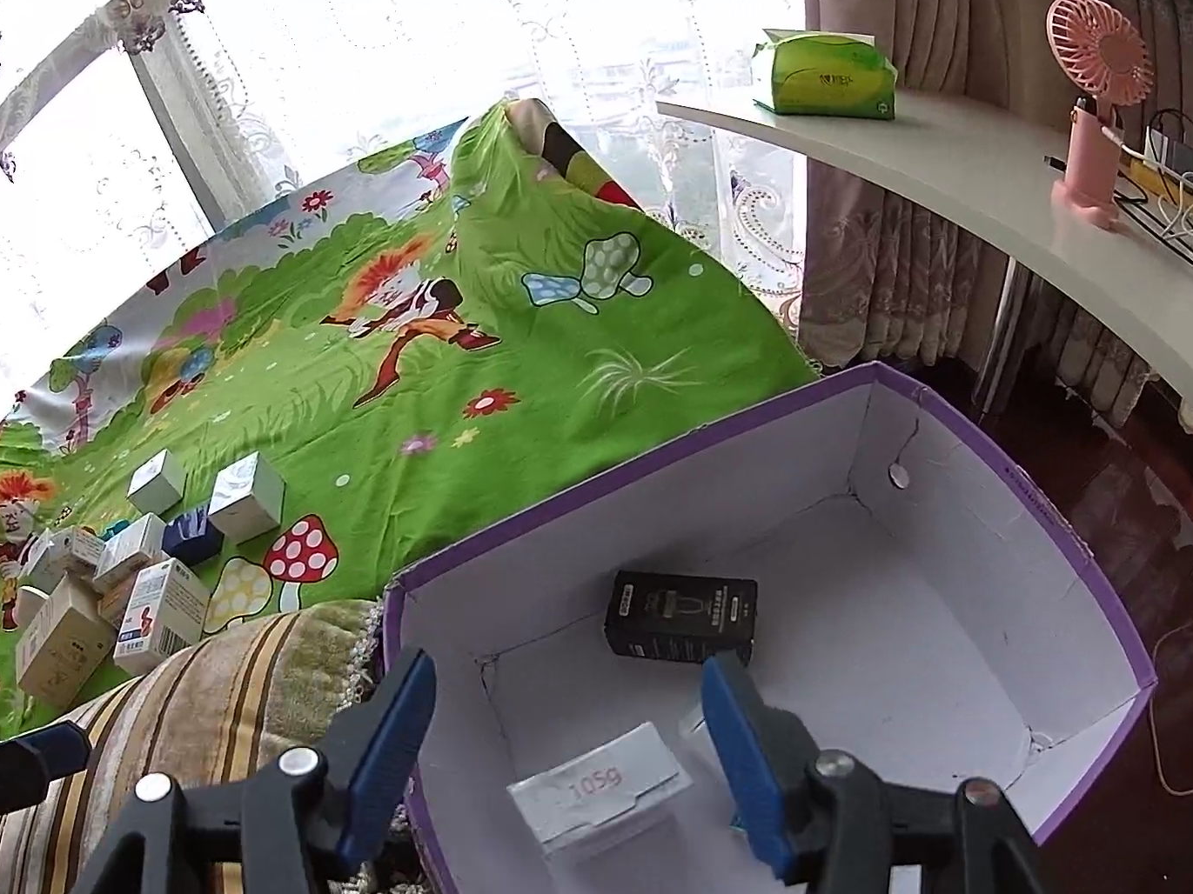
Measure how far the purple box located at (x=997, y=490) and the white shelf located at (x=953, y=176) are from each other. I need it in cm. 23 centimeters
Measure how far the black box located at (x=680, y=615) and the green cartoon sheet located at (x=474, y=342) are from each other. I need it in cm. 25 centimeters
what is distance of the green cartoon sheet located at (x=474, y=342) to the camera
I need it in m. 0.38 meters
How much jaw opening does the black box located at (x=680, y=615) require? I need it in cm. 5 centimeters
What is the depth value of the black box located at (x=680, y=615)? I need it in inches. 11 inches
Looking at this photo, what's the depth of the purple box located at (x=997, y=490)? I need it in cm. 22 centimeters
